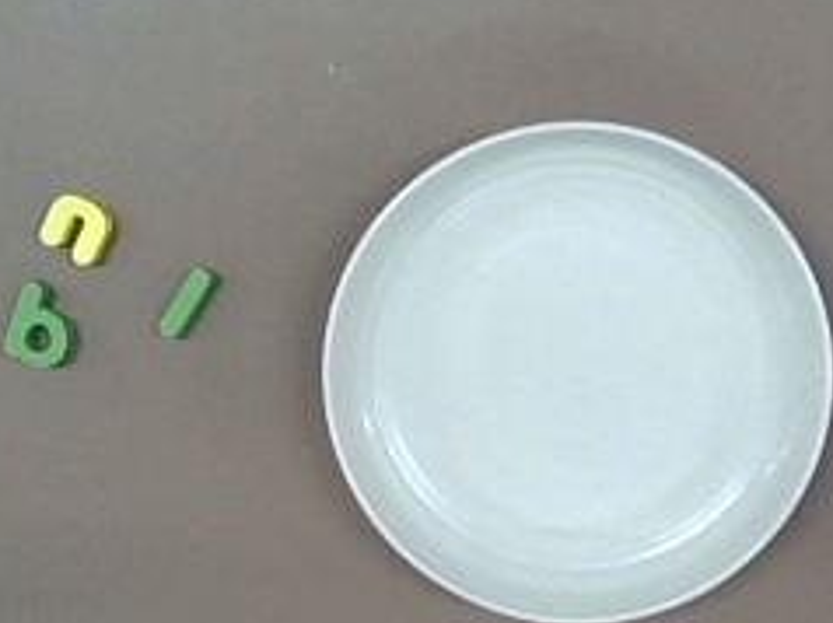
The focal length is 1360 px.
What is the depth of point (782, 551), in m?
0.568
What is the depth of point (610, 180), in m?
0.524
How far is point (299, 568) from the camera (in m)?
0.575
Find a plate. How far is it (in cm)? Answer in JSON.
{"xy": [575, 341], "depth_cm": 54.5}
